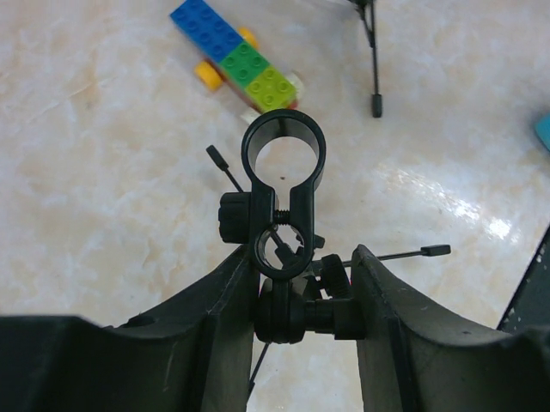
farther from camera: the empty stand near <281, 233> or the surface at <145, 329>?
the empty stand near <281, 233>

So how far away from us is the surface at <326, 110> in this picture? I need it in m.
approx. 0.356 meters

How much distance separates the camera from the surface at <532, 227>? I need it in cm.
approx. 32.5 centimeters

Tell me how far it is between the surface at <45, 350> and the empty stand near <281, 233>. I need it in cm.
approx. 9.7 centimeters

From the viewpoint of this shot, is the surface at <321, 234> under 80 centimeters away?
yes

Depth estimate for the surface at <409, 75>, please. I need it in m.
approx. 0.353 meters

